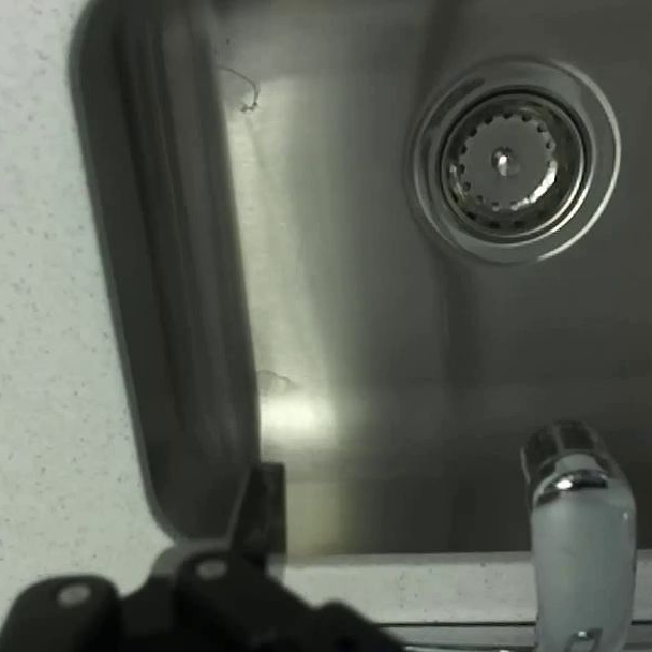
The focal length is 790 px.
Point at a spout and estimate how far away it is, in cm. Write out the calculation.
Location: (583, 535)
Edge pixels: (529, 544), (636, 542)
Apparent span = sqrt((636 - 529)^2 + (544 - 542)^2) = 107 px
Real span: about 2.6 cm
Depth = focal length * real span / apparent span = 790 * 2.6 / 107 = 19.2 cm
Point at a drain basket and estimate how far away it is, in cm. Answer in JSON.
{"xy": [508, 162], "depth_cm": 45.7}
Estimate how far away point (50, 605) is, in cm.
10.5
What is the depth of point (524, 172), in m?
0.46
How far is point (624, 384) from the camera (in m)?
0.49
